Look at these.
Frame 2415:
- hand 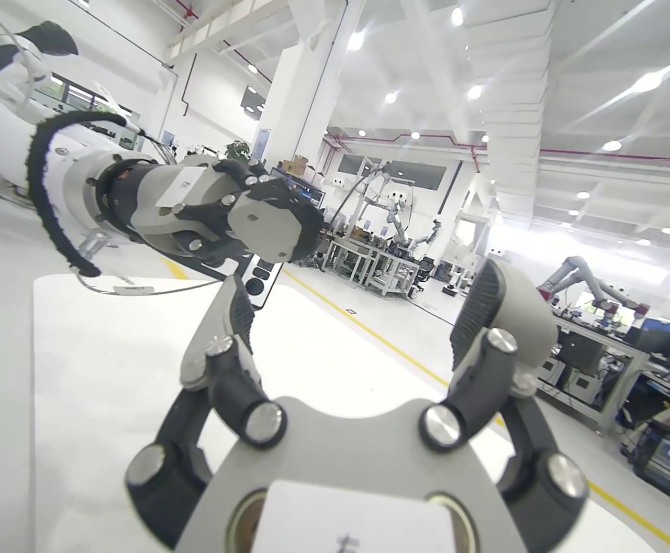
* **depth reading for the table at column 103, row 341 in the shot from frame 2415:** 1.1 ft
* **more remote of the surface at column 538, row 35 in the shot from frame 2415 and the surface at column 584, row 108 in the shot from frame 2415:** The surface at column 584, row 108 in the shot from frame 2415
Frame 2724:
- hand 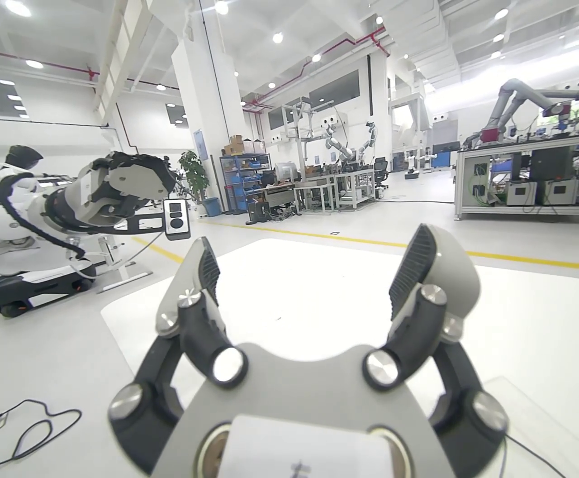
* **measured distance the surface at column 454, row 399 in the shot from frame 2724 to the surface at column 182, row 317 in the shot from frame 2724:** 0.3 ft
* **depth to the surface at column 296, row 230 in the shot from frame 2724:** 11.1 ft
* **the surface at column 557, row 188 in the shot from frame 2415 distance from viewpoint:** 19.1 ft
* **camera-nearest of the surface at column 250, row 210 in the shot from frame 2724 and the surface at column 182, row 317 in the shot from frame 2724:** The surface at column 182, row 317 in the shot from frame 2724
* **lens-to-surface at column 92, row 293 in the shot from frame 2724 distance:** 6.9 ft
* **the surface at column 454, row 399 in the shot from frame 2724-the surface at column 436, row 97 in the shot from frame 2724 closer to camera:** The surface at column 454, row 399 in the shot from frame 2724
